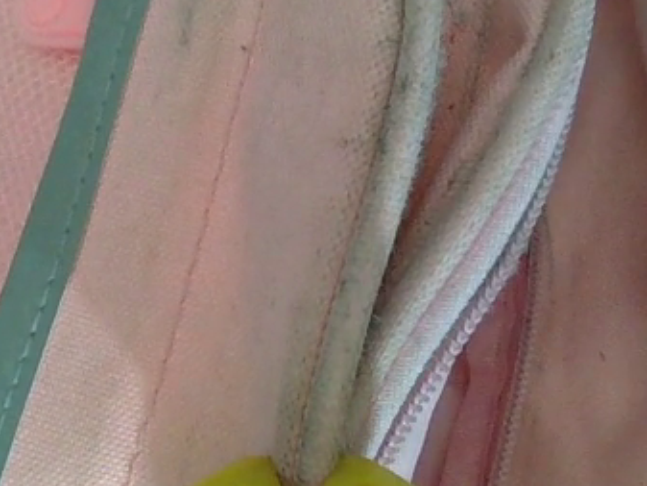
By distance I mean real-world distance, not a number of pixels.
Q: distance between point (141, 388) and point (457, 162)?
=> 61 mm
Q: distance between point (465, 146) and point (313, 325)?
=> 30 mm
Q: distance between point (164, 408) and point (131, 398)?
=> 7 mm
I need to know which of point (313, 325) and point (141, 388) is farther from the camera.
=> Point (141, 388)
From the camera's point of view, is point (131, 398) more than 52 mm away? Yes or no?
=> Yes
